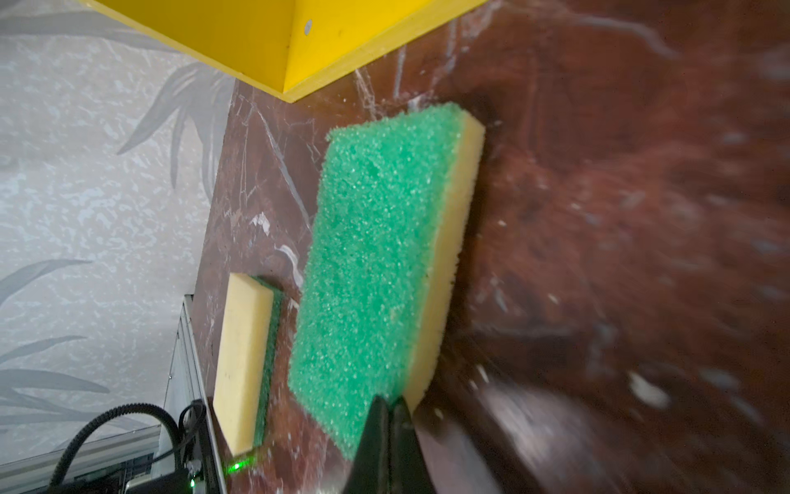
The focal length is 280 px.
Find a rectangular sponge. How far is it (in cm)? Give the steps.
Position in the image: (399, 173)
Edge pixels: (341, 450), (411, 113)
Span in the image = sqrt((411 - 341)**2 + (450 - 113)**2) = 344 px
Physical span ~ 11.8 cm
Depth = focal length * physical span / span in the image = 280 * 11.8 / 344 = 9.6 cm
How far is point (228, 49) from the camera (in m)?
0.193
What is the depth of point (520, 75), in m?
0.096
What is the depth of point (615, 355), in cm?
7.2
